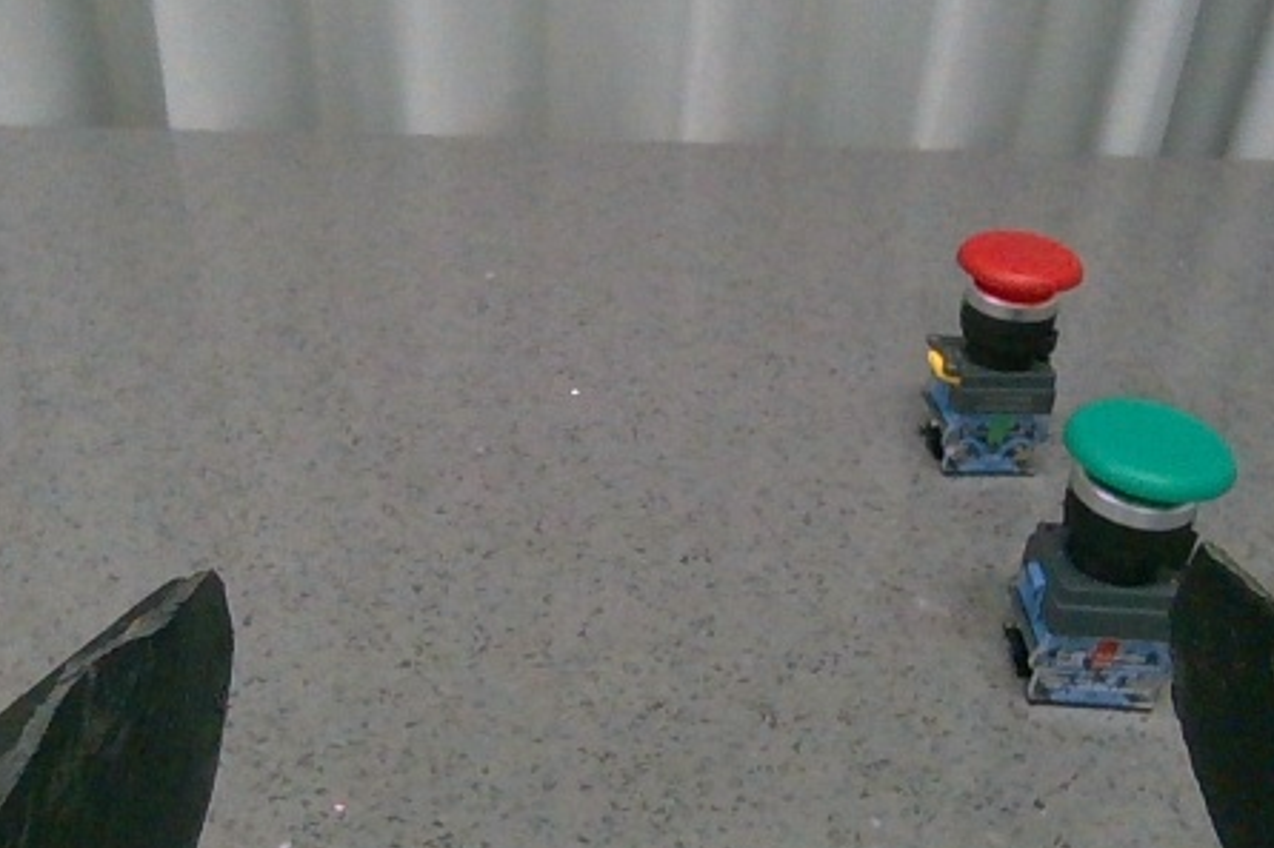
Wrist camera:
How wide is the red button @ (1024, 269), for grasping purposes (cm)?
3.6
How far away from the viewer does the red button @ (1024, 269) sit (cm)?
34.8
